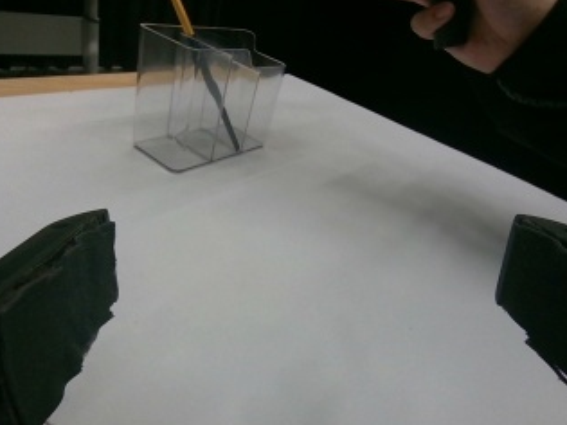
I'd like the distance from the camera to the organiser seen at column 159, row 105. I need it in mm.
approx. 309 millimetres
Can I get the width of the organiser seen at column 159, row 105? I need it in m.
approx. 0.129 metres
